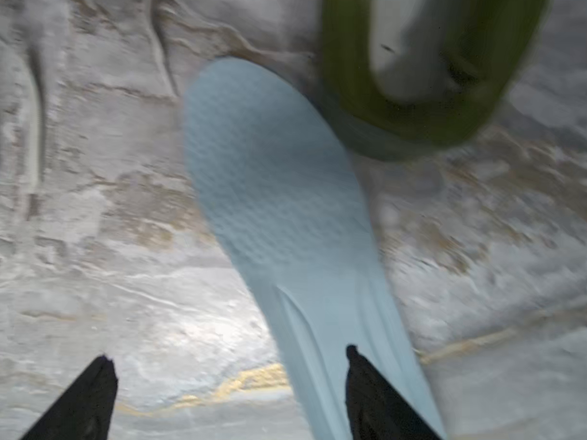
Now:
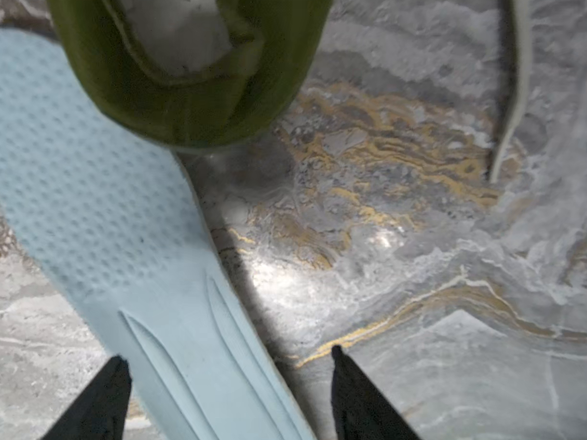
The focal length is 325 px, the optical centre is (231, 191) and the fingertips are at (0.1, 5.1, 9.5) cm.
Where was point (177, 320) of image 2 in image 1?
[325, 302]
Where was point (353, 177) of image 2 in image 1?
[495, 199]
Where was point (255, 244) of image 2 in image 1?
[399, 244]
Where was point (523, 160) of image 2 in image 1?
out of view
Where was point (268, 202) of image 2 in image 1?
[416, 211]
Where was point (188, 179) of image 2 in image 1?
[359, 182]
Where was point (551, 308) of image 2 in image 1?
out of view
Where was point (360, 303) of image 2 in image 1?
[489, 310]
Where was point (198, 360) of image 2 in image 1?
[339, 340]
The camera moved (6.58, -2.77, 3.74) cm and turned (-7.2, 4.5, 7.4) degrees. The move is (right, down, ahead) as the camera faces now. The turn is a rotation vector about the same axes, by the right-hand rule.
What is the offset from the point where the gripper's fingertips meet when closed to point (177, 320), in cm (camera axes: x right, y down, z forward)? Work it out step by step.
In image 1: (325, 302)
Lens distortion: small
Without the rotation = (325, 302) rotated by (7.2, -4.5, -7.4) degrees = (306, 246)
Disparity in x = 306 - 177 = 129 px
Pixels from centre = 306 - 231 = 75 px
Depth = (focal length × move right - pixels from centre × move ahead) / disparity = (325 × 6.58 - 75 × 3.74) / 129 = (2138.5 - 280.5) / 129 = 1858 / 129 = 14.4 cm
Right of the camera ≈ -2.4 cm
Down from the camera ≈ 5.3 cm
Offset = (right, down, depth) - fingertips = (-2.4, 5.3, 14.4) - (0.1, 5.1, 9.5) = (-2.5, 0.2, 4.9) cm
Would closing now pinch that exact spot? no
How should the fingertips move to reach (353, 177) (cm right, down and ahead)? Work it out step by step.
In image 1: (495, 199)
Lens distortion: small
Without the rotation = (495, 199) rotated by (7.2, -4.5, -7.4) degrees = (454, 128)
Disparity in x = 454 - 353 = 101 px
Pixels from centre = 454 - 231 = 223 px
Depth = (focal length × move right - pixels from centre × move ahead) / disparity = (325 × 6.58 - 223 × 3.74) / 101 = (2138.5 - 834.02) / 101 = 1304.48 / 101 = 12.9 cm
Right of the camera = (x - centre x) × depth / focal length = (353 - 231) × 12.9 / 325 = 4.8 cm
Down from the camera = (y - centre y) × depth / focal length = (177 - 191) × 12.9 / 325 = -0.6 cm
Offset = (right, down, depth) - fingertips = (4.8, -0.6, 12.9) - (0.1, 5.1, 9.5) = (4.7, -5.7, 3.4) cm
Would closing now pinch that exact spot? no
